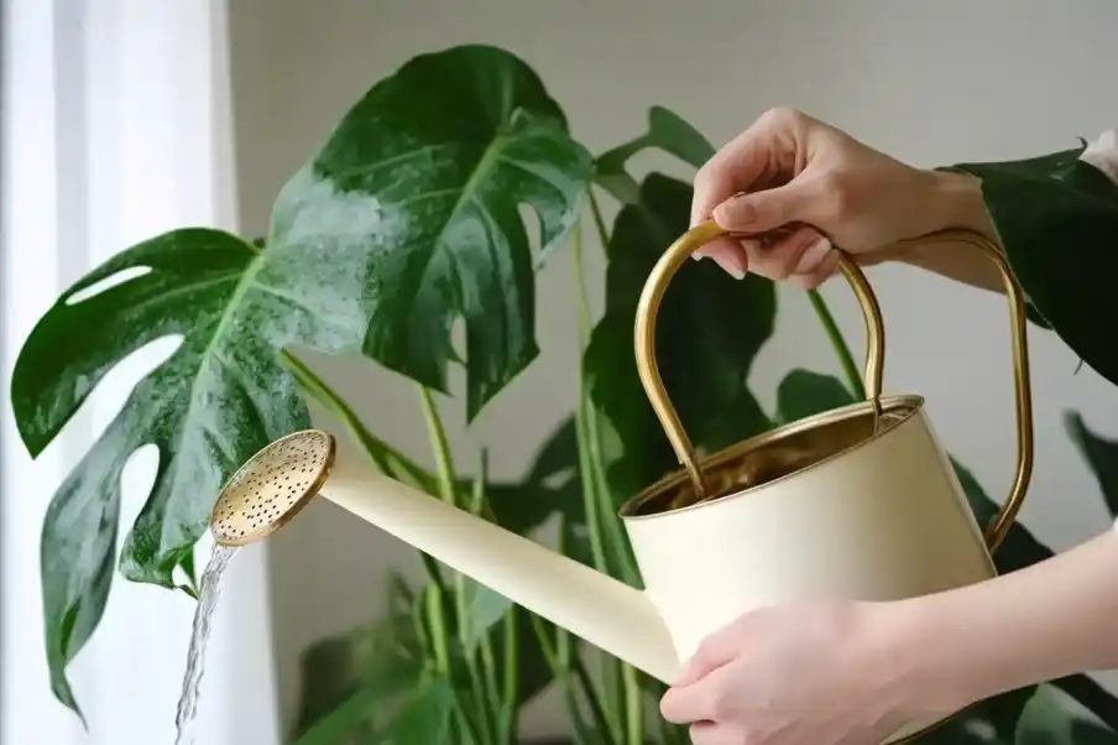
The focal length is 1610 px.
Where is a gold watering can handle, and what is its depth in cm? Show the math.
Pixel: (872, 354)
Edges: (638, 321), (1028, 387)
Size in the image = sqrt((1028 - 638)^2 + (387 - 321)^2) = 396 px
Actual size: about 19.4 cm
Depth = focal length * actual size / size in the image = 1610 * 19.4 / 396 = 78.9 cm
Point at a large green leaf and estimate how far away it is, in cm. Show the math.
Pixel: (160, 407)
Edges: (52, 686), (245, 244)
Size in the image = sqrt((245 - 52)^2 + (686 - 244)^2) = 482 px
Actual size: about 28.1 cm
Depth = focal length * actual size / size in the image = 1610 * 28.1 / 482 = 93.9 cm
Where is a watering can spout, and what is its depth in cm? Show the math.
Pixel: (444, 541)
Edges: (244, 467), (670, 637)
Size in the image = sqrt((670 - 244)^2 + (637 - 467)^2) = 459 px
Actual size: about 22.6 cm
Depth = focal length * actual size / size in the image = 1610 * 22.6 / 459 = 79.3 cm
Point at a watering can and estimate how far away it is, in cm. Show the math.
Pixel: (699, 512)
Edges: (217, 537), (1027, 482)
Size in the image = sqrt((1027 - 217)^2 + (537 - 482)^2) = 812 px
Actual size: about 38.6 cm
Depth = focal length * actual size / size in the image = 1610 * 38.6 / 812 = 76.5 cm
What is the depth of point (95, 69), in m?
1.073
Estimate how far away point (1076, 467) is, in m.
1.172
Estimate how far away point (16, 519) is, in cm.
103.2
